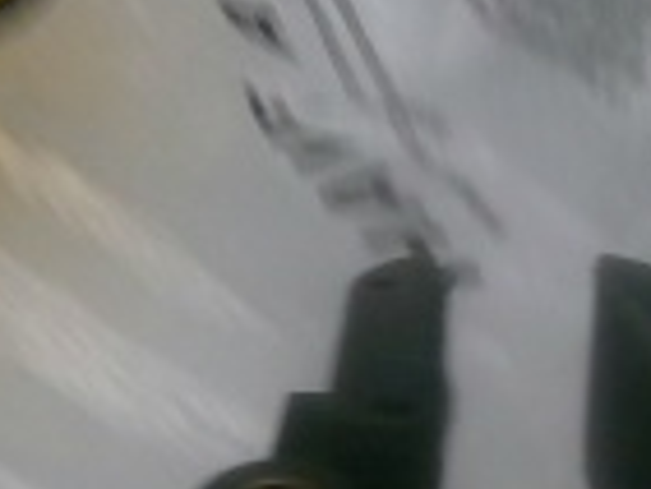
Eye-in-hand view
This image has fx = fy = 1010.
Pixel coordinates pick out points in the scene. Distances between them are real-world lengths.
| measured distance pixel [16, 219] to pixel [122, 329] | 0.03 metres. |
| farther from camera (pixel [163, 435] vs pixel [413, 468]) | Pixel [163, 435]. |
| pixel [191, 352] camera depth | 0.18 metres. |
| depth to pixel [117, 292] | 0.19 metres. |
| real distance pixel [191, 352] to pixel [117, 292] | 0.02 metres. |
